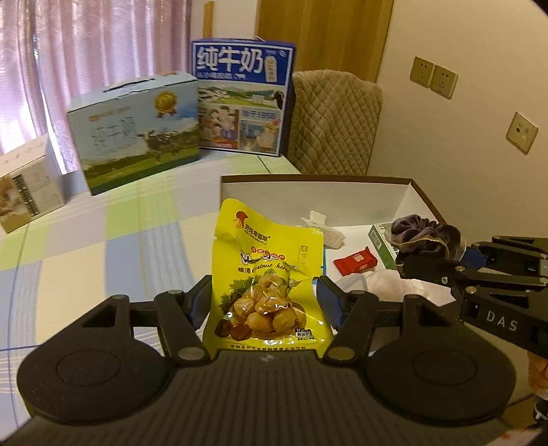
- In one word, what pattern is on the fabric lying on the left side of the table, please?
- Checkered
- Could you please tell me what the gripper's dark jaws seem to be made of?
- They seem to be made of black plastic.
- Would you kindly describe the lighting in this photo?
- The scene is brightly and fairly evenly lit, with daylight coming through the sheer curtains at the upper left.
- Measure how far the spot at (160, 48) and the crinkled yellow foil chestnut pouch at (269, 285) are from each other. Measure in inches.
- About 54.7 inches.
